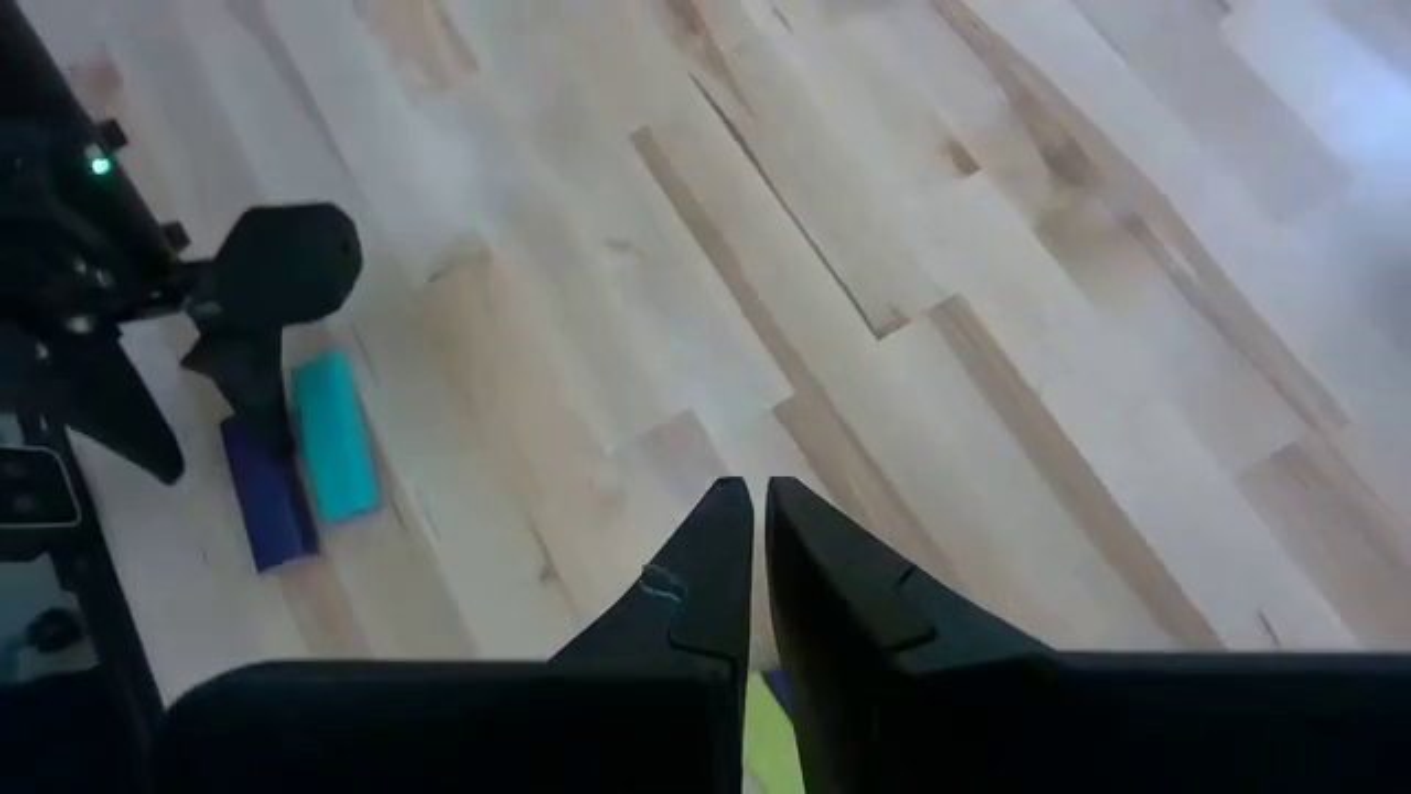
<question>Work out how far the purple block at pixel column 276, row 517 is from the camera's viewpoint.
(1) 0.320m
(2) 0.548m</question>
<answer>(1) 0.320m</answer>
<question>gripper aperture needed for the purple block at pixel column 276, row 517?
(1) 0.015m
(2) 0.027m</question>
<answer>(2) 0.027m</answer>
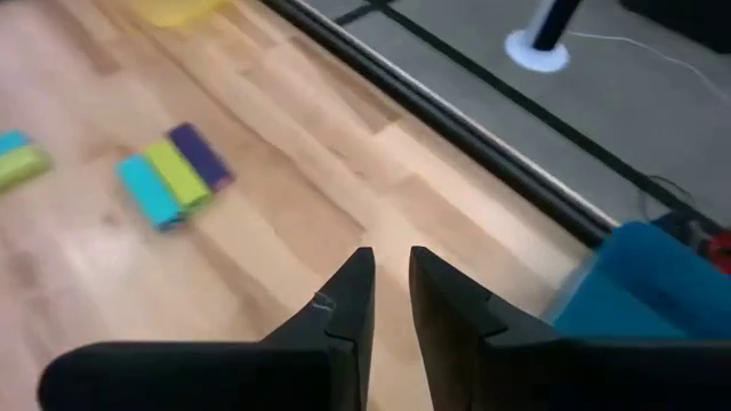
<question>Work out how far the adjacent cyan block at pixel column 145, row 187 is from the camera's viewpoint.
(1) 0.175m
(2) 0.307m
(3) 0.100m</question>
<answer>(2) 0.307m</answer>
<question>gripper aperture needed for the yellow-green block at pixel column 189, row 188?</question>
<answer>0.023m</answer>
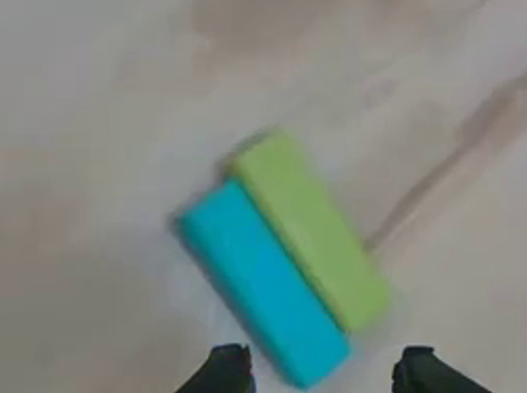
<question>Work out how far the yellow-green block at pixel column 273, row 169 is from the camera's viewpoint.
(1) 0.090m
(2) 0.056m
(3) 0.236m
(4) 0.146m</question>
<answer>(3) 0.236m</answer>
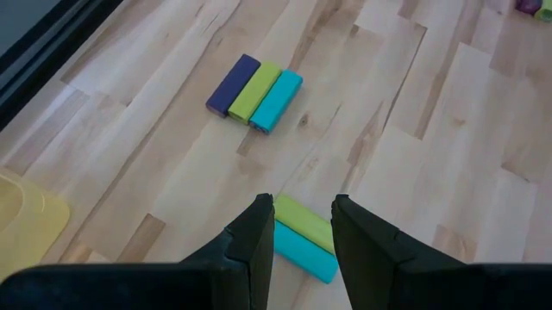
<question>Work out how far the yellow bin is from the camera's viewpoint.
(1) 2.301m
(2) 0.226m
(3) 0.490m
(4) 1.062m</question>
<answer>(2) 0.226m</answer>
